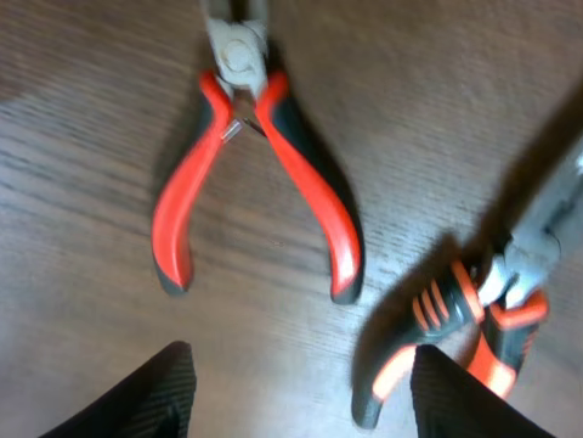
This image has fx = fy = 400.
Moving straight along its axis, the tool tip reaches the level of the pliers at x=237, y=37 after 42 mm.
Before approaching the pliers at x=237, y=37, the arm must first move 17 mm to the left and 71 mm up.
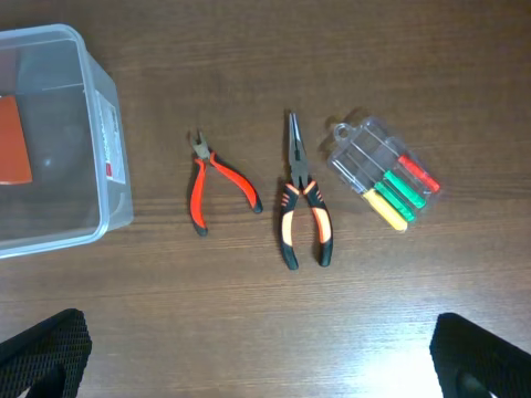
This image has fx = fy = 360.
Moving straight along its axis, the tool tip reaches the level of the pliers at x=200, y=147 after 306 mm.
